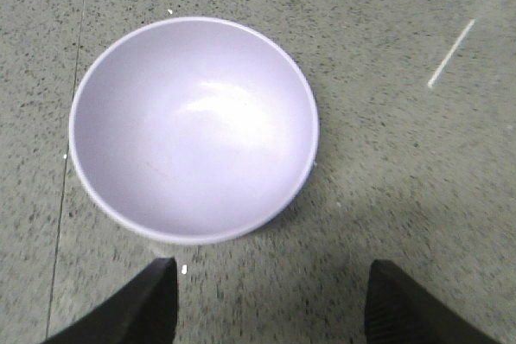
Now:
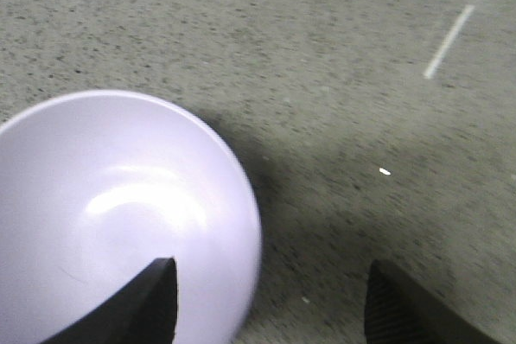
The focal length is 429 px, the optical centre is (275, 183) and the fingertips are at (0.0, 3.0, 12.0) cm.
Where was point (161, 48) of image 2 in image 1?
[231, 9]
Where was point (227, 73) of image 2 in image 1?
[283, 32]
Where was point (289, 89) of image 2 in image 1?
[332, 48]
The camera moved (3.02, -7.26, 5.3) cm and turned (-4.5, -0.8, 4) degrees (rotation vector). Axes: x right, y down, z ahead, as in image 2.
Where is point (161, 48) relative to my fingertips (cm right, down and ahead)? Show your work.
Match in image 1: (231, 9)
Lens distortion: small
With the camera's turn undone = (231, 9) rotated by (4.5, 0.8, -4) degrees = (222, -28)
Disparity in y = -28 - 48 = -76 px
Pixels from centre = -28 - 183 = -211 px
Depth = (focal length * move down - pixels from centre * move ahead) / disparity = (429 * (-7.26) - (-211) * 5.3) / (-76) = (-3114.54 - (-1118.3)) / (-76) = -1996.24 / (-76) = 26.3 cm
Right of the camera = (x - centre x) * depth / focal length = (161 - 275) * 26.3 / 429 = -7.0 cm
Down from the camera = (y - centre y) * depth / focal length = (48 - 183) * 26.3 / 429 = -8.3 cm
From the fingertips = (right, down, depth) - fingertips = (-7.0, -8.3, 26.3) - (0.0, 3.0, 12.0) = (-7.0, -11.3, 14.3) cm
Is that point where the fingertips would close? no
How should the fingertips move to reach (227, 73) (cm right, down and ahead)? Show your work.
Match in image 1: (283, 32)
Lens distortion: small
With the camera's turn undone = (283, 32) rotated by (4.5, 0.8, -4) degrees = (277, -7)
Disparity in y = -7 - 73 = -80 px
Pixels from centre = -7 - 183 = -190 px
Depth = (focal length * move down - pixels from centre * move ahead) / disparity = (429 * (-7.26) - (-190) * 5.3) / (-80) = (-3114.54 - (-1007)) / (-80) = -2107.54 / (-80) = 26.3 cm
Right of the camera = (x - centre x) * depth / focal length = (227 - 275) * 26.3 / 429 = -2.9 cm
Down from the camera = (y - centre y) * depth / focal length = (73 - 183) * 26.3 / 429 = -6.7 cm
From the fingertips = (right, down, depth) - fingertips = (-2.9, -6.7, 26.3) - (0.0, 3.0, 12.0) = (-2.9, -9.7, 14.3) cm
Is that point where the fingertips would close? no
